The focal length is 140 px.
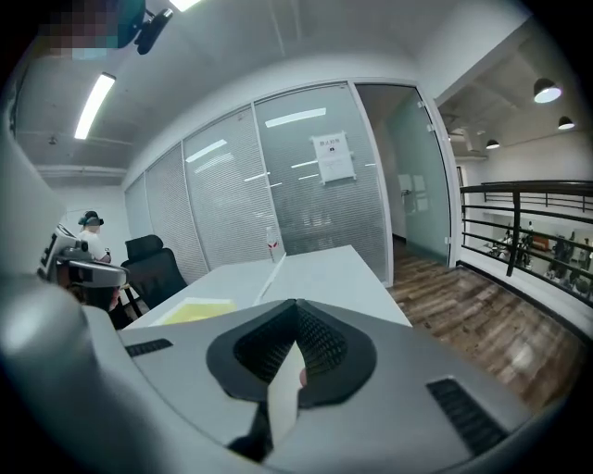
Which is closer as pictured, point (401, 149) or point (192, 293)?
point (192, 293)

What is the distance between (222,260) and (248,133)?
4.695 ft

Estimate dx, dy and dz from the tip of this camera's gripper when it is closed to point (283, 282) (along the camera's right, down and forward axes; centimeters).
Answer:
(-5.5, 14.7, 45.9)

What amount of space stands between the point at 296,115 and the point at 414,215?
182.0 centimetres

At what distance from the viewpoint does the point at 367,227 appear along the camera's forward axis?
124.6 centimetres

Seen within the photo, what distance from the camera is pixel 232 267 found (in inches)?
36.27

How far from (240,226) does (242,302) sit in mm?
1076

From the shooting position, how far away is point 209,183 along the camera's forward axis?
4.472ft

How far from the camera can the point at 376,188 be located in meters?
1.160

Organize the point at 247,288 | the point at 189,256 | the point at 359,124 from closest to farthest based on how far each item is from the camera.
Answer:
the point at 247,288
the point at 359,124
the point at 189,256

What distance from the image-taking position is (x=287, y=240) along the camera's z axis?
137.1 cm

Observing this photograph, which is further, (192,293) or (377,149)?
(377,149)

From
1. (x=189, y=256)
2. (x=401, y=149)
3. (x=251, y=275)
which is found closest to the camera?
(x=251, y=275)

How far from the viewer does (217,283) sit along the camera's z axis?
0.667 meters

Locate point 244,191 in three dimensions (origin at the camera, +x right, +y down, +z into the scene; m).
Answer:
(-0.554, -0.445, 1.333)

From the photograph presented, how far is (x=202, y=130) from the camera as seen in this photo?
4.094 feet

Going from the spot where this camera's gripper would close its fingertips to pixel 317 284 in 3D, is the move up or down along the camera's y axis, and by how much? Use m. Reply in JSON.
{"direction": "down", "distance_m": 0.131}

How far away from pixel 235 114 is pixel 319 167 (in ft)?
3.712

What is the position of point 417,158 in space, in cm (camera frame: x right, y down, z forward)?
(127.4, -82.2, 112.8)

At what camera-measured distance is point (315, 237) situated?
1.334 metres

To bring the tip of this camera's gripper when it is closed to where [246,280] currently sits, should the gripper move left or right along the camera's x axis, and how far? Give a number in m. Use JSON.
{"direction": "left", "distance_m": 0.255}

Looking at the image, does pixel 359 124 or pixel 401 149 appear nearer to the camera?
pixel 359 124

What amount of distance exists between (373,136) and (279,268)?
1.398m

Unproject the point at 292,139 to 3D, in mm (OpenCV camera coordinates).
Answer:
(-62, -908, 1176)

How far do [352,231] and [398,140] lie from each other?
1.278 meters

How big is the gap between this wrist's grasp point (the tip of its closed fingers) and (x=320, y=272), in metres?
0.507

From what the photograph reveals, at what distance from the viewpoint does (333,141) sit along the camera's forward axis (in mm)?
1122
